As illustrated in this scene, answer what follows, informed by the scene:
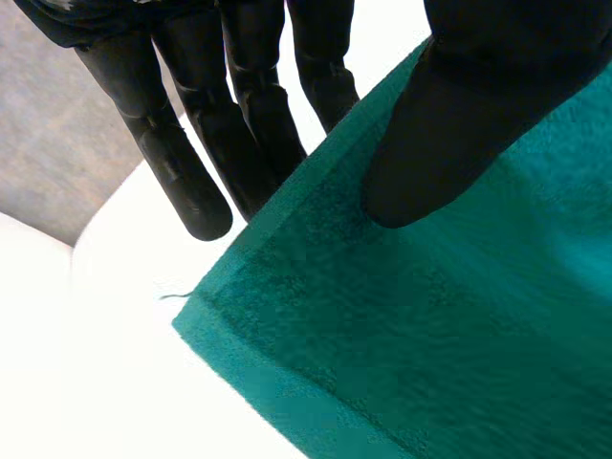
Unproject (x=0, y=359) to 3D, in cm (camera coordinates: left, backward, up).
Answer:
(30.9, -37.6, -12.8)

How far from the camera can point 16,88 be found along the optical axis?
19.70 inches

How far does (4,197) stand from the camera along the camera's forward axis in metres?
0.551

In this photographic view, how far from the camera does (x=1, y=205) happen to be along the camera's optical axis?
0.554 metres

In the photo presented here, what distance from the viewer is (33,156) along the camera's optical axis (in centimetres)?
54.4

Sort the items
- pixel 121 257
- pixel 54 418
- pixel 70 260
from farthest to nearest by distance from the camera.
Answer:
pixel 70 260
pixel 121 257
pixel 54 418

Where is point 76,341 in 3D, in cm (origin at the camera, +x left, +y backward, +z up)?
(26.8, -43.3, -12.7)

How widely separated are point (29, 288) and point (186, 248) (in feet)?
0.827

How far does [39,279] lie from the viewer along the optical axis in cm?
49.7

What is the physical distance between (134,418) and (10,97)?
46.4 cm

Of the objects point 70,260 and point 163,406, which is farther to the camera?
point 70,260

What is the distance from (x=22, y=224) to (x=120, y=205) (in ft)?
0.476

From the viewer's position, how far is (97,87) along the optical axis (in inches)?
21.26

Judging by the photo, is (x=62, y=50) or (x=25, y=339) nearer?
(x=25, y=339)

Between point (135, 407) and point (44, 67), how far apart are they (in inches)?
18.33

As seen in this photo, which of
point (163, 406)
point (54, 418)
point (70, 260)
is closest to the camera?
point (163, 406)

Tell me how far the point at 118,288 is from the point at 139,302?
61 mm

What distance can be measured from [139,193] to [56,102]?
170 millimetres

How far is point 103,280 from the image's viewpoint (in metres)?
0.468

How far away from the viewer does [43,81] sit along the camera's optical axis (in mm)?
509

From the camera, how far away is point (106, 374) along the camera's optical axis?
1.193 ft

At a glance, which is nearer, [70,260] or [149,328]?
[149,328]

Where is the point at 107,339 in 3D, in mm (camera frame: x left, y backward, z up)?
(210, -393, -113)
